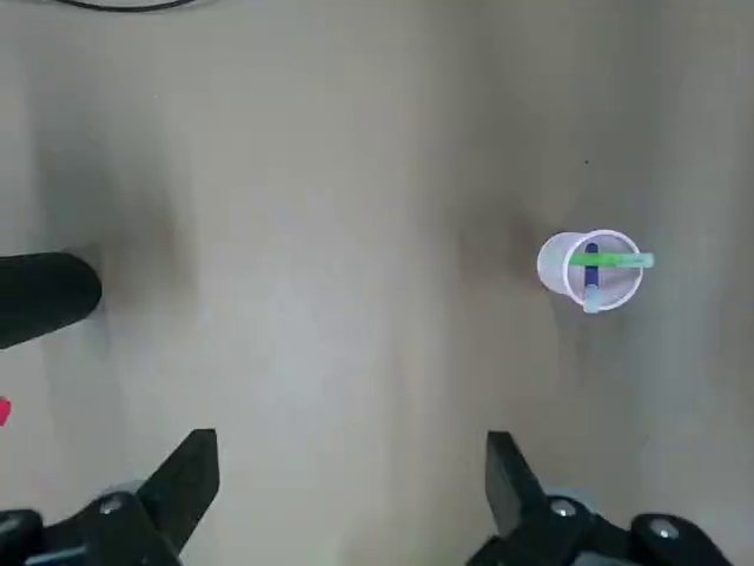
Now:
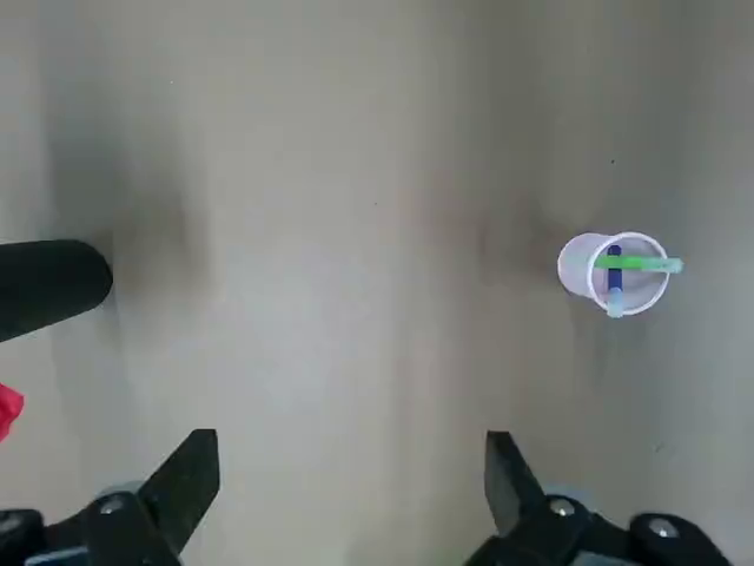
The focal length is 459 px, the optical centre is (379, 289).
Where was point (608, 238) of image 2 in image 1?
[583, 236]
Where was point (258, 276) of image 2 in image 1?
[245, 282]
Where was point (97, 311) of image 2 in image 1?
[87, 321]
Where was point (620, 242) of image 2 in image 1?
[595, 239]
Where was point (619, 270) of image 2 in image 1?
[595, 268]
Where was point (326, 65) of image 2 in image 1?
[307, 76]
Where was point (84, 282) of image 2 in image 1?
[73, 292]
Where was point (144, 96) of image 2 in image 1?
[130, 109]
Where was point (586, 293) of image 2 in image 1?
[563, 290]
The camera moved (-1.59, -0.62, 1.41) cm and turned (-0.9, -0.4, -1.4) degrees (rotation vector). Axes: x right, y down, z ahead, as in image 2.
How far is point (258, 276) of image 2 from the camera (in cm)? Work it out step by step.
In image 1: (245, 282)
Lens distortion: small
With the camera's turn undone = (245, 282) rotated by (0.9, 0.4, 1.4) degrees = (249, 272)
Disparity in x = 249 - 258 = -9 px, too small to triangulate
Depth by eye ≈ 58.9 cm
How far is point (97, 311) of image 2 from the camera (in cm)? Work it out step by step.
In image 1: (87, 321)
Lens distortion: small
With the camera's turn undone = (87, 321) rotated by (0.9, 0.4, 1.4) degrees = (91, 307)
Disparity in x = 91 - 97 = -6 px, too small to triangulate
Depth by eye ≈ 59.5 cm
